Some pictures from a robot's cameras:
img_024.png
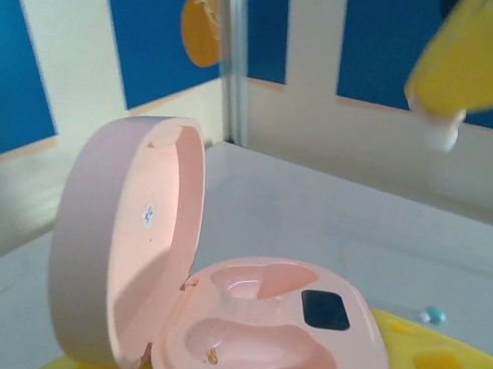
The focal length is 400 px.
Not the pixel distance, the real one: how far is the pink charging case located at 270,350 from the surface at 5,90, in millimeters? 560 millimeters.
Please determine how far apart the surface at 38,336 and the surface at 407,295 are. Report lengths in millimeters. 423 millimeters.
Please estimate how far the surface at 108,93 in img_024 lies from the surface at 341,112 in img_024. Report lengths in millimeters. 420 millimeters.
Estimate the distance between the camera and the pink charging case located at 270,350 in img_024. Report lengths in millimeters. 69 millimeters.
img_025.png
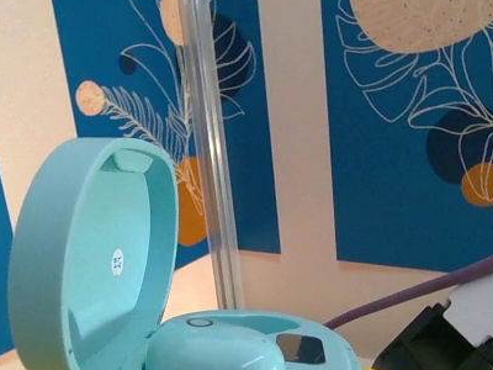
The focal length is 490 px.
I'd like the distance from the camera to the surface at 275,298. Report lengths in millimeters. 915 millimeters.
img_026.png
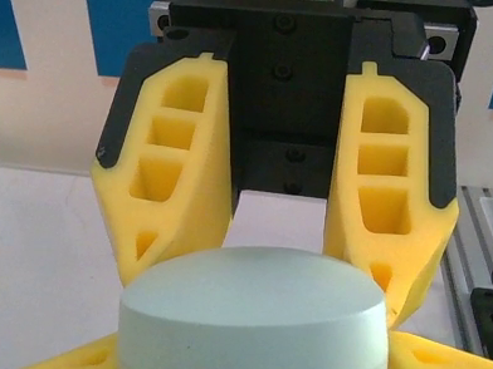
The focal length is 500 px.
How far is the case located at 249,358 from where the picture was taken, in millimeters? 59 millimeters.
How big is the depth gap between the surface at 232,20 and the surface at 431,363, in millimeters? 58 millimeters.
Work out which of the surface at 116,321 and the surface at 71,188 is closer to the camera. The surface at 116,321.
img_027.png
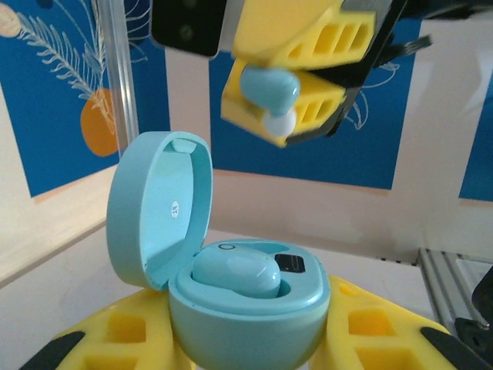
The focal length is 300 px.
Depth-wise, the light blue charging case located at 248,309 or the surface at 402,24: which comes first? The light blue charging case located at 248,309.
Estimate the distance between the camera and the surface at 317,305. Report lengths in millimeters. 63 millimeters.
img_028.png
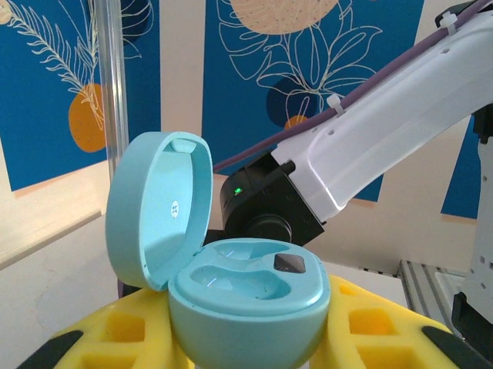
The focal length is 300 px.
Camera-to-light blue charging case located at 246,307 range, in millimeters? 66 millimeters.
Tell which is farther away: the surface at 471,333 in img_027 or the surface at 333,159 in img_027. The surface at 333,159 in img_027.
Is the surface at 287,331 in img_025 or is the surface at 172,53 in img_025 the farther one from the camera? The surface at 172,53 in img_025.
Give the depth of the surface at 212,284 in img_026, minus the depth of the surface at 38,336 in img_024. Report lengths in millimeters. -359 millimeters.
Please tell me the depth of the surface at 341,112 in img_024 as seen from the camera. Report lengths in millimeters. 754 millimeters.
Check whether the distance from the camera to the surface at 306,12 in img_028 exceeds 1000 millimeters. Nope.
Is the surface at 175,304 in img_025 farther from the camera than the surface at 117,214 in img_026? Yep.
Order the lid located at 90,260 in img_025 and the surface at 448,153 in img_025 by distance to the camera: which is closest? The lid located at 90,260 in img_025.
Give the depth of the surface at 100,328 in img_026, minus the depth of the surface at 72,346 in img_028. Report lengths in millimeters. 438 millimeters.
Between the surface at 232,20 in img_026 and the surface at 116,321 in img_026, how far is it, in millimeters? 436 millimeters.
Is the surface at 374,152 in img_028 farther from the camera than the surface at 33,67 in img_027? Nope.
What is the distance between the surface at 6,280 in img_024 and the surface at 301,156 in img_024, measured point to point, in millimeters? 575 millimeters.
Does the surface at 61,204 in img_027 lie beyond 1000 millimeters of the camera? Nope.
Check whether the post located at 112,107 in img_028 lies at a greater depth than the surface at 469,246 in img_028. Yep.
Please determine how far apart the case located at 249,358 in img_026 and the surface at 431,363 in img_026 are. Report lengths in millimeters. 34 millimeters.
